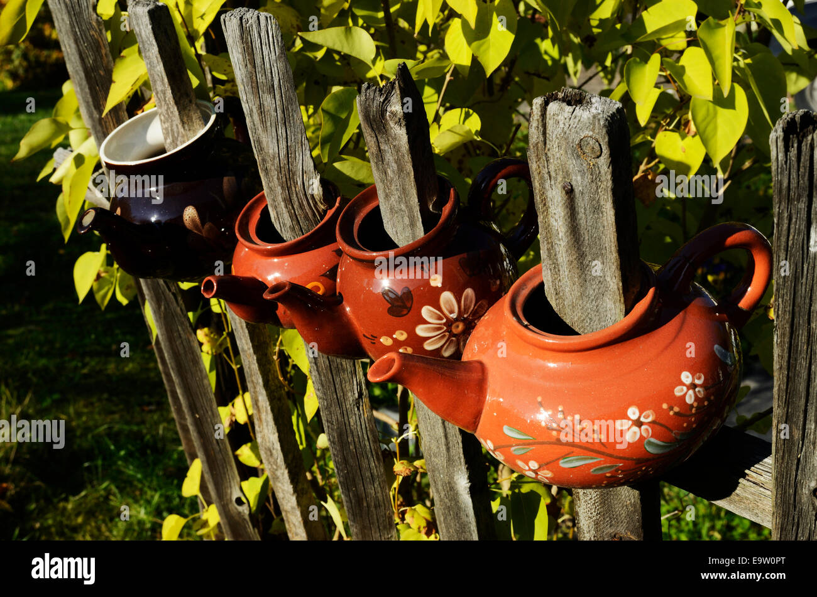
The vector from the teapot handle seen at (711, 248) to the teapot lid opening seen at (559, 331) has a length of 0.110 meters.
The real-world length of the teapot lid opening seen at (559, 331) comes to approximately 0.090 meters.
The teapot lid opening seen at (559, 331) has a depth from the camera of 0.706 meters.
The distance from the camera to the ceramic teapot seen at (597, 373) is 0.640 meters.
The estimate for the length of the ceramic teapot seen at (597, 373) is 0.240 meters.
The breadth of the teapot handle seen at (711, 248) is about 0.063 meters.
